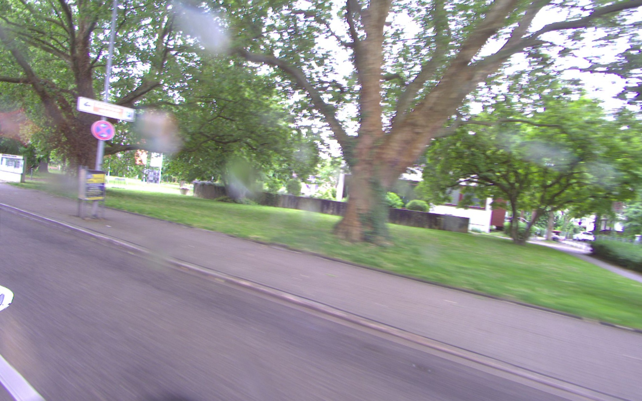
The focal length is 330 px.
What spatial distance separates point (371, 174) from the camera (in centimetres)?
981

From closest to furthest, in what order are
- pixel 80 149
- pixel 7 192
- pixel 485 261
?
pixel 485 261 < pixel 7 192 < pixel 80 149

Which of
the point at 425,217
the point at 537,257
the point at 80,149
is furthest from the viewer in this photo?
the point at 425,217

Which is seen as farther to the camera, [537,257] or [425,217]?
[425,217]

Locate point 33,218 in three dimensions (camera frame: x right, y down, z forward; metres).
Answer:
(-9.09, 0.27, 10.36)

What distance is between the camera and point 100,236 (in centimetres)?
830

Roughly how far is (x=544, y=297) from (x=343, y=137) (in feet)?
21.4

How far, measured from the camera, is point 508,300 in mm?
6173

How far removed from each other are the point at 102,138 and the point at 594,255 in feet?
82.5

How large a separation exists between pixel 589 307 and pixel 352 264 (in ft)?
14.9

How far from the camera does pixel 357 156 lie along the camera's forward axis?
32.9ft

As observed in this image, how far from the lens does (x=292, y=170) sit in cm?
2014

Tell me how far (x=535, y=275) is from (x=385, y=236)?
3.96 metres

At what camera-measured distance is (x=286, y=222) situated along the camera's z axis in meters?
16.5

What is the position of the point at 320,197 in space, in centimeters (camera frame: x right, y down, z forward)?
(-17, -110, 3163)

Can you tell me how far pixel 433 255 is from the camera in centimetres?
920

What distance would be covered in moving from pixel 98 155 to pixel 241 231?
14.4 metres

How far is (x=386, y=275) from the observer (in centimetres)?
730

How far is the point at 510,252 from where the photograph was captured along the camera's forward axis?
1488cm

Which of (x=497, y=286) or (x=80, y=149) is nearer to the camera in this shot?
(x=497, y=286)

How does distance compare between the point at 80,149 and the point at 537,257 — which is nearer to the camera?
the point at 537,257

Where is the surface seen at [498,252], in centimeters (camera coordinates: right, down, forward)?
(760, 179, 1423)

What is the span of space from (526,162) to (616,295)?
18.0 m
